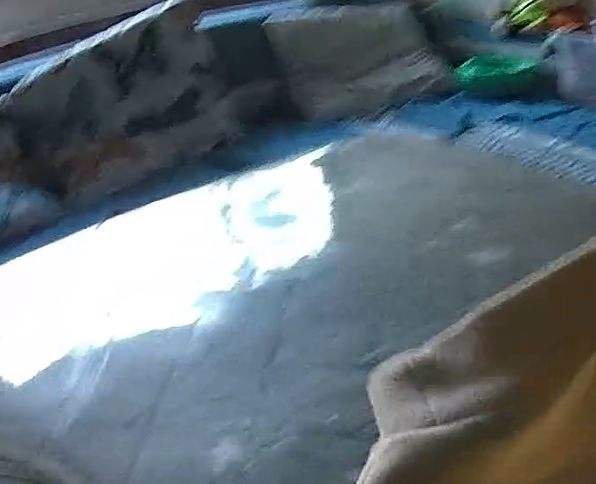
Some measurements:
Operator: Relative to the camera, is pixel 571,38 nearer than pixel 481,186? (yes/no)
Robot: no
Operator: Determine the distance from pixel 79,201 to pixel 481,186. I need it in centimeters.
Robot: approximately 125 centimeters
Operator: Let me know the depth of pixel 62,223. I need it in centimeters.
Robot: approximately 143 centimeters
